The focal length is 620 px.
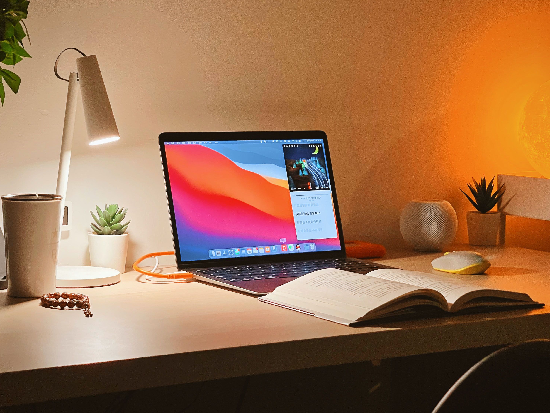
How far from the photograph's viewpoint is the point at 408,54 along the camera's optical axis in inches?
61.9

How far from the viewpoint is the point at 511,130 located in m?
1.72

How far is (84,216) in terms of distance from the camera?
127 cm

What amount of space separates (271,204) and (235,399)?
0.45 m

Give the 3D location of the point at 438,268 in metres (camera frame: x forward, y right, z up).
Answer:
(1.22, 0.32, -0.12)

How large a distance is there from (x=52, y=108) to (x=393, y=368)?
92 centimetres

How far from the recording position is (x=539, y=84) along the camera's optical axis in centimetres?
175

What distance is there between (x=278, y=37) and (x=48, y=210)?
693 millimetres

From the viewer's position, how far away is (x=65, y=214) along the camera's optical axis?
1.24 m

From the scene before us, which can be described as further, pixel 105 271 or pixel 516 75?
pixel 516 75

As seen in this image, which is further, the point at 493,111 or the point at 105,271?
the point at 493,111

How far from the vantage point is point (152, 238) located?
1.35m

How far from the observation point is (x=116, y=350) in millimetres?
705

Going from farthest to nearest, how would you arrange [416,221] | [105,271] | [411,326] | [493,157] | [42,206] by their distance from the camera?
[493,157] > [416,221] > [105,271] > [42,206] > [411,326]

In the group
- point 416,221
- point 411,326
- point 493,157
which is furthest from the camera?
point 493,157

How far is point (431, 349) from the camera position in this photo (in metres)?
0.82

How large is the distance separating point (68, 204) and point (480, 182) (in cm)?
107

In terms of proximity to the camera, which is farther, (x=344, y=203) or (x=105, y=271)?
(x=344, y=203)

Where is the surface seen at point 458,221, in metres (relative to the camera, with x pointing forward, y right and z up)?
(1.61, 0.48, -0.04)

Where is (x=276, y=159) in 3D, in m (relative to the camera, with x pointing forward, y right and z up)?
(1.33, 0.00, 0.10)

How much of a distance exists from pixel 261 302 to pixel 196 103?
565 mm

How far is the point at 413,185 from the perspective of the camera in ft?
5.28

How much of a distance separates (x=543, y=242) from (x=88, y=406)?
1.30 m
